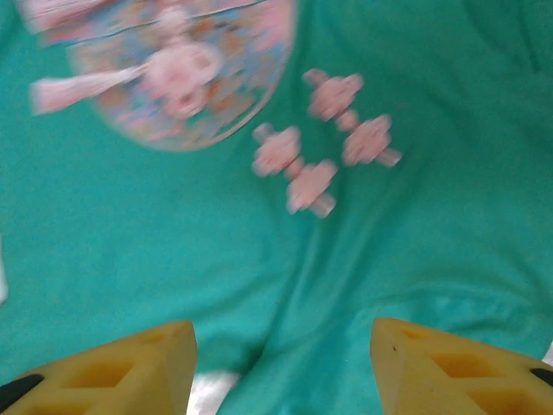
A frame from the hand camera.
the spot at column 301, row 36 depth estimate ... 7.8 in
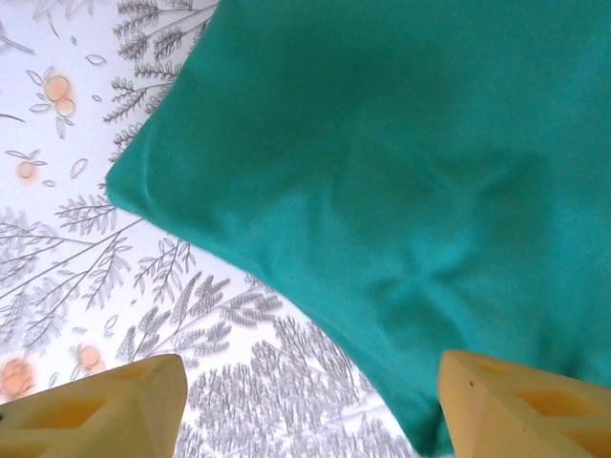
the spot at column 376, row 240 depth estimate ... 5.5 in
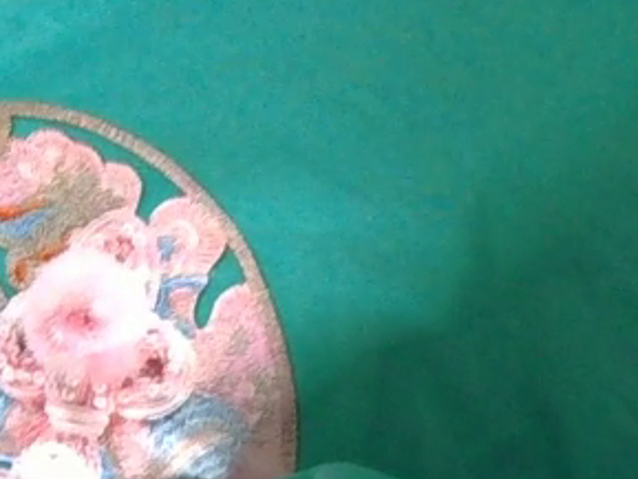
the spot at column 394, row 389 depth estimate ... 7.3 in
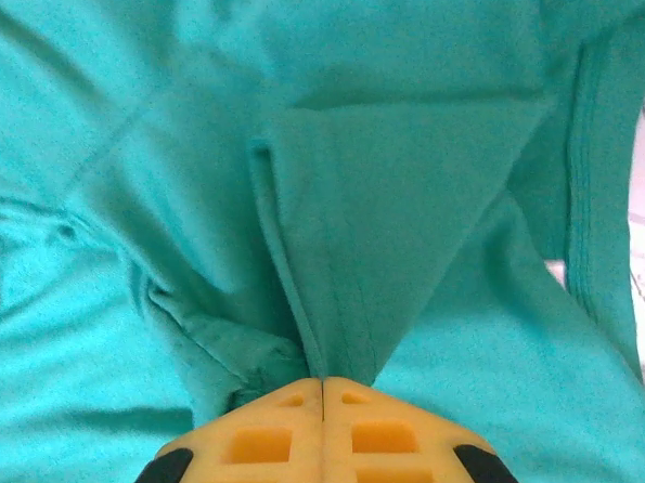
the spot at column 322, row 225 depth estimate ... 5.0 in
